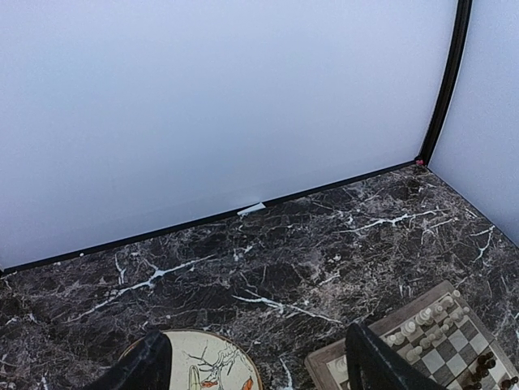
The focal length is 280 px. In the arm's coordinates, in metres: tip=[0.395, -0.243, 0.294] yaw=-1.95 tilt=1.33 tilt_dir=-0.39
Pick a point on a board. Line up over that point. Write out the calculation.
Board: pixel (448, 361)
Where the gripper would land: below the image
Gap right in the image ≈ 0.280 m
Gap up in the image ≈ 0.036 m
Image right, in the arm's axes = (cos(yaw), sin(yaw)) = (cos(-1.95), sin(-1.95)) = (-0.370, -0.929)
Image up, in the arm's axes = (-sin(yaw), cos(yaw)) = (0.929, -0.370)
Move = gap right × image right + gap up × image up = 0.280 × (-0.370, -0.929) + 0.036 × (0.929, -0.370) = (-0.070, -0.273) m
Goal = tip + move = (0.395, -0.243) + (-0.070, -0.273) = (0.325, -0.516) m
Length of the move = √((-0.070)² + (-0.273)²) = 0.282 m
Lined up to begin with (within 0.02 m)? 0.282 ≥ 0.02, so no
